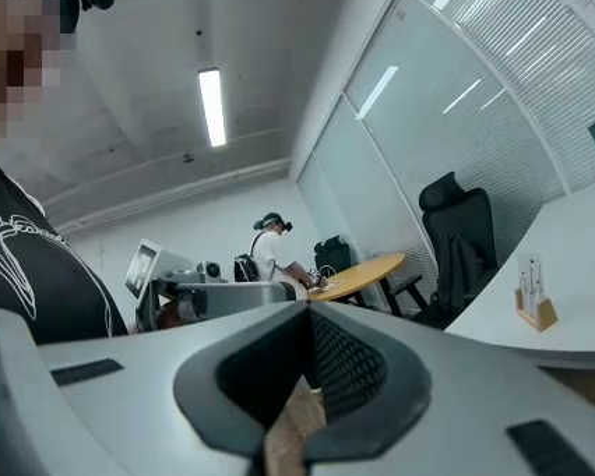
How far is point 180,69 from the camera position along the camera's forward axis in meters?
2.03

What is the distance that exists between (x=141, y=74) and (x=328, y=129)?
255.9 cm

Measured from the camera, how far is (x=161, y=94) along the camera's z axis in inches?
89.60

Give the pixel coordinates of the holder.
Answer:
(535,305)

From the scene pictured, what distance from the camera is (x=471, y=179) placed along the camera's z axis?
3.416 ft

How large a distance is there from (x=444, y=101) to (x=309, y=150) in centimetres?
212.6

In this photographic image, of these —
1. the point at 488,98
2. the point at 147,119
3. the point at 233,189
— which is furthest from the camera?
the point at 233,189

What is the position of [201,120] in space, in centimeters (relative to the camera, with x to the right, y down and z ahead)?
(-165.1, -190.6, 304.4)

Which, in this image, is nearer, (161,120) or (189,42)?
(189,42)

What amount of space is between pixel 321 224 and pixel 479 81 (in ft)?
9.71

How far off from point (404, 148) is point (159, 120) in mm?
3493

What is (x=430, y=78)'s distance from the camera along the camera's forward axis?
961mm

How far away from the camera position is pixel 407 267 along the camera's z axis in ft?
6.45

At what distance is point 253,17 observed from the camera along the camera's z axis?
163.6 cm

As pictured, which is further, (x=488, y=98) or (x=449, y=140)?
(x=449, y=140)

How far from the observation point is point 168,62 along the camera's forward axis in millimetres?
1865

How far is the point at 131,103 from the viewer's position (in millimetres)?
2205

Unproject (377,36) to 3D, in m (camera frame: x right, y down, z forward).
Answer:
(0.615, -1.554, 1.117)
